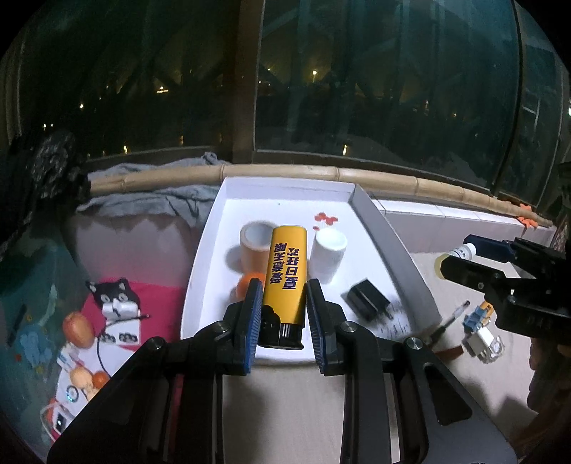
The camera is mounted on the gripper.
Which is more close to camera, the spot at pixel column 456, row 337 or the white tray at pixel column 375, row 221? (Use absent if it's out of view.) The spot at pixel column 456, row 337
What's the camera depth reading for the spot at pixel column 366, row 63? 34.7 cm
